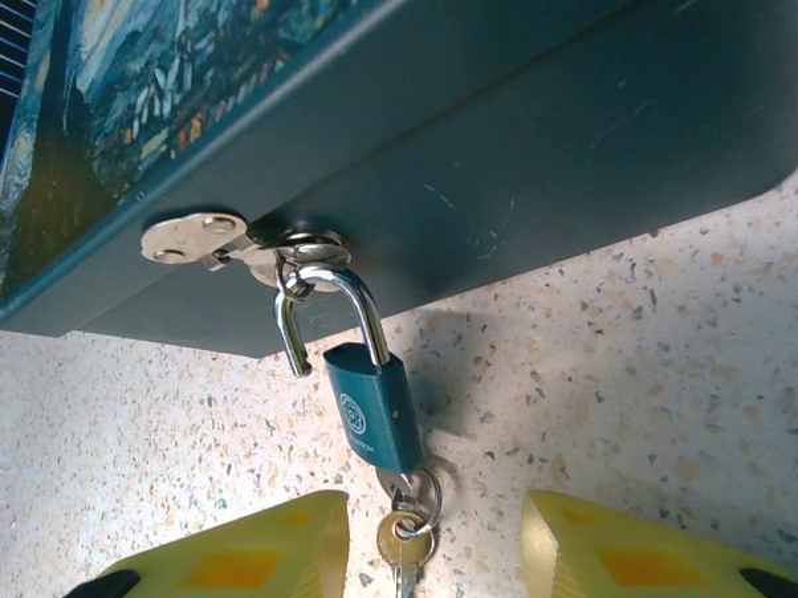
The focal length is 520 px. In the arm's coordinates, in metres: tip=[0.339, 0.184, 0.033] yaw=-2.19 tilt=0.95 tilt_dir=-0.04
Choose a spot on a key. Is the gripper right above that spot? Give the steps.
Key: pixel (407, 556)
Spot straight below the gripper: (501, 509)
Offset right in the picture ≈ -0.024 m
Offset up in the picture ≈ -0.011 m
Picture right, in the arm's axes = (cos(yaw), sin(yaw)) = (cos(-2.19), sin(-2.19)) = (-0.580, -0.814)
Picture up, in the arm's axes = (-sin(yaw), cos(yaw)) = (0.814, -0.580)
Move = offset right · picture right + offset up · picture up = -0.024 · (-0.580, -0.814) + (-0.011) · (0.814, -0.580) = (0.005, 0.026) m
New position = tip + move = (0.339, 0.184) + (0.005, 0.026) = (0.344, 0.210) m
Distance to move = √(0.005² + 0.026²) = 0.026 m
Lined up (within 0.02 m)? 0.026 ≥ 0.02, so no
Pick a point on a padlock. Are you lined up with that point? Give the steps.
Padlock: pixel (369, 381)
Spot straight below the gripper: (501, 509)
Offset right in the picture ≈ -0.014 m
Offset up in the picture ≈ 0.026 m
Picture right, in the arm's axes = (cos(yaw), sin(yaw)) = (cos(-2.19), sin(-2.19)) = (-0.580, -0.814)
Picture up, in the arm's axes = (-sin(yaw), cos(yaw)) = (0.814, -0.580)
Move = offset right · picture right + offset up · picture up = -0.014 · (-0.580, -0.814) + 0.026 · (0.814, -0.580) = (0.029, -0.004) m
New position = tip + move = (0.339, 0.184) + (0.029, -0.004) = (0.368, 0.180) m
Distance to move = √(0.029² + (-0.004)²) = 0.029 m
Lined up (within 0.02 m)? 0.029 ≥ 0.02, so no
